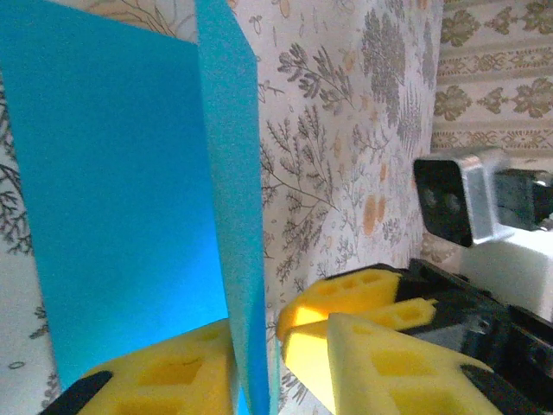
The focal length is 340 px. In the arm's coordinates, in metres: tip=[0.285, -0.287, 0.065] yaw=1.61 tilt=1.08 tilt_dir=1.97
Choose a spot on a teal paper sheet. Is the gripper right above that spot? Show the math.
Teal paper sheet: at (130, 116)
Spot straight below the gripper: (169, 300)
Gap right in the picture ≈ -0.013 m
Gap up in the picture ≈ 0.061 m
Picture right, in the arm's axes = (cos(yaw), sin(yaw)) = (cos(1.61), sin(1.61)) = (-0.039, 0.999)
Picture up, in the arm's axes = (-sin(yaw), cos(yaw)) = (-0.999, -0.039)
Move = gap right × picture right + gap up × picture up = -0.013 × (-0.039, 0.999) + 0.061 × (-0.999, -0.039) = (-0.060, -0.015) m
Goal = tip + move = (0.285, -0.287) + (-0.060, -0.015) = (0.225, -0.302) m
Length of the move = √((-0.060)² + (-0.015)²) = 0.062 m
Lined up (within 0.02 m)? 0.062 ≥ 0.02, so no
